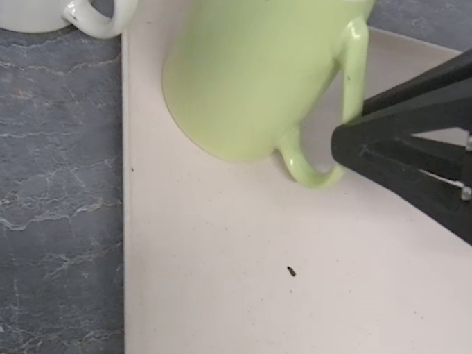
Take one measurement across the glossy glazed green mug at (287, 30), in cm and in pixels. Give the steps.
True span ≈ 8.2 cm
Opposite edges: (195, 0), (366, 56)
Span in pixels = sqrt((366 - 195)^2 + (56 - 0)^2) = 180 px
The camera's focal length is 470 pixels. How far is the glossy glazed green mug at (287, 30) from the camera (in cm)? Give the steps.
Distance = focal length * true span / span in pixels = 470 * 8.2 / 180 = 21.4 cm
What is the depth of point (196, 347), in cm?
22.2
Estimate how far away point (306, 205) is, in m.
0.276
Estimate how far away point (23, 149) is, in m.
0.226
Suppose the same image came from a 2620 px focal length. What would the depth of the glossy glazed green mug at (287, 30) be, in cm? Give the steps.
Distance = focal length * true span / span in pixels = 2620 * 8.2 / 180 = 119.4 cm
